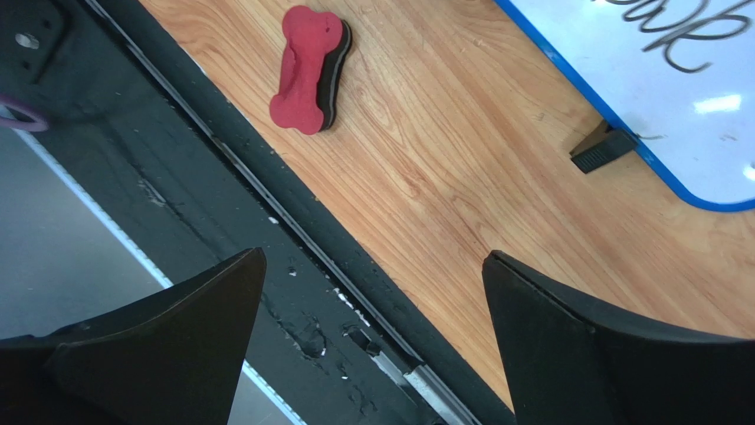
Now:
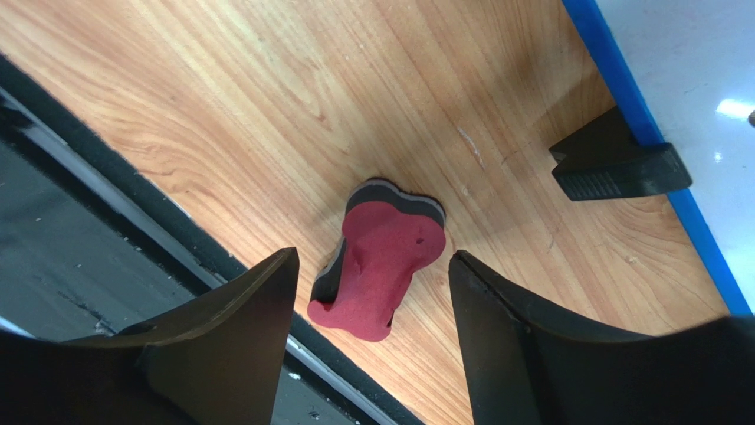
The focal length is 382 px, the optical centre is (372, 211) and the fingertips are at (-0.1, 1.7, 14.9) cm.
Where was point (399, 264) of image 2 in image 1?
[318, 52]
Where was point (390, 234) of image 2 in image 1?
[309, 27]
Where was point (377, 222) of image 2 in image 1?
[301, 21]
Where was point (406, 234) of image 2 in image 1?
[318, 26]
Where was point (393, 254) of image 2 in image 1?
[313, 45]
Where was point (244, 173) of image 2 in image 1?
[235, 29]
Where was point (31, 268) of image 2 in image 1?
[106, 136]
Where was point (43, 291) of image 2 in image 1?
[112, 158]
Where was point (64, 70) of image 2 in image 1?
out of view
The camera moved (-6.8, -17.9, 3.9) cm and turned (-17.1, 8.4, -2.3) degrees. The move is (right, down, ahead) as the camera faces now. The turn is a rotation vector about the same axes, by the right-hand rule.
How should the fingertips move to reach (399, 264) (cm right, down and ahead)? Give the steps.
Match in image 1: (318, 52)
Lens distortion: small
With the camera's turn undone = (318, 52) rotated by (17.1, -8.4, 2.3) degrees = (252, -120)
Parallax in y = -120 - 264 = -384 px
Pixels from centre = -120 - 211 = -331 px
Depth = (focal length * move down - pixels from centre * move ahead) / parallax = (382 * (-17.9) - (-331) * 3.9) / (-384) = (-6837.8 - (-1290.9)) / (-384) = -5546.9 / (-384) = 14.4 cm
Right of the camera = (x - centre x) * depth / focal length = (399 - 372) * 14.4 / 382 = 1.0 cm
Down from the camera = (y - centre y) * depth / focal length = (264 - 211) * 14.4 / 382 = 2.0 cm
Offset = (right, down, depth) - fingertips = (1.0, 2.0, 14.4) - (-0.1, 1.7, 14.9) = (1.1, 0.3, -0.5) cm
Would closing now pinch that exact spot? yes
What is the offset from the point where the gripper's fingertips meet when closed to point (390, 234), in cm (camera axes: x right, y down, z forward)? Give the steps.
Match in image 1: (309, 27)
Lens distortion: small
With the camera's turn undone = (309, 27) rotated by (17.1, -8.4, 2.3) degrees = (239, -160)
Parallax in y = -160 - 234 = -394 px
Pixels from centre = -160 - 211 = -371 px
Depth = (focal length * move down - pixels from centre * move ahead) / parallax = (382 * (-17.9) - (-371) * 3.9) / (-394) = (-6837.8 - (-1446.9)) / (-394) = -5390.9 / (-394) = 13.7 cm
Right of the camera = (x - centre x) * depth / focal length = (390 - 372) * 13.7 / 382 = 0.6 cm
Down from the camera = (y - centre y) * depth / focal length = (234 - 211) * 13.7 / 382 = 0.8 cm
Offset = (right, down, depth) - fingertips = (0.6, 0.8, 13.7) - (-0.1, 1.7, 14.9) = (0.7, -0.9, -1.2) cm
Would closing now pinch that exact spot? maybe
